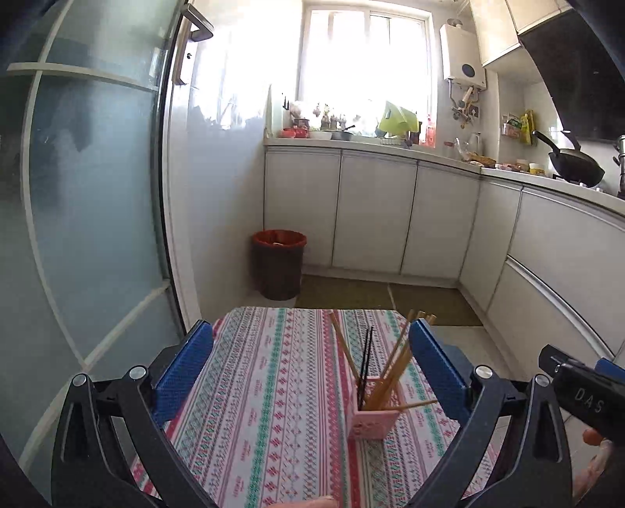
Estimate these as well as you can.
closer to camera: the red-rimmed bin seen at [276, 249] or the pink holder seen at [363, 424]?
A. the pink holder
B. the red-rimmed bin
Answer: A
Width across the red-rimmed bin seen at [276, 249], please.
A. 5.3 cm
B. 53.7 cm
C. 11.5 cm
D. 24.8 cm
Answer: D
